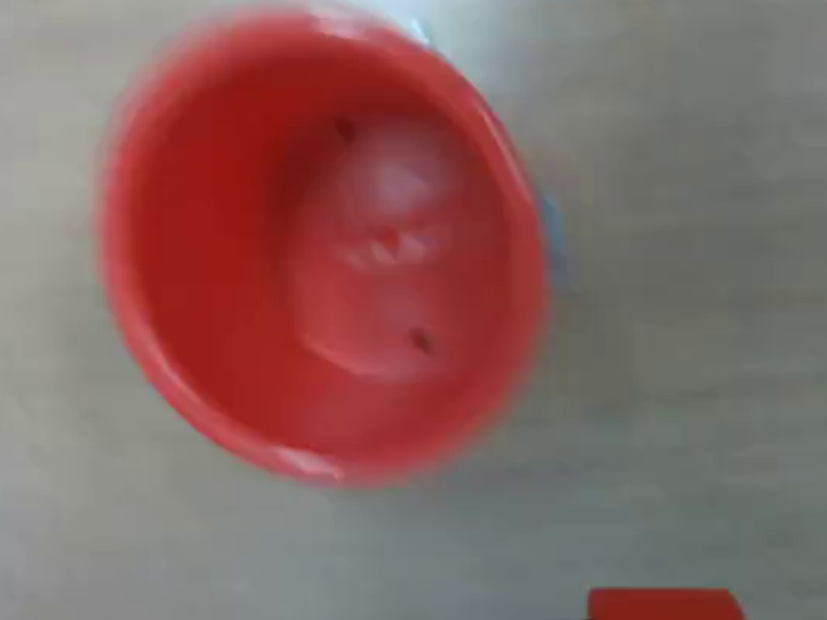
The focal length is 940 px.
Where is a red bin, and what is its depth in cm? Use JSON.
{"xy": [322, 246], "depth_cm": 26.7}
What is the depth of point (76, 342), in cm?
28.9
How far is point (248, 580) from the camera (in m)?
0.298
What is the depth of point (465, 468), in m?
0.281
